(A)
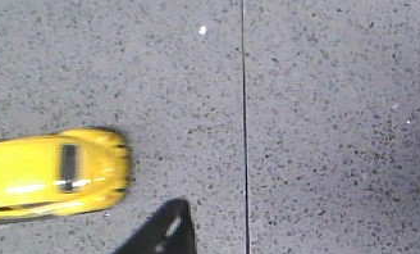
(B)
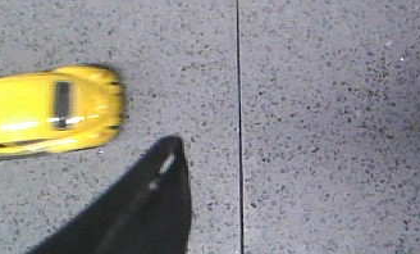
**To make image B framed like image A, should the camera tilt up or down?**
up

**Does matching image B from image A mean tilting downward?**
yes

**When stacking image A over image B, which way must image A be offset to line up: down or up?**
up

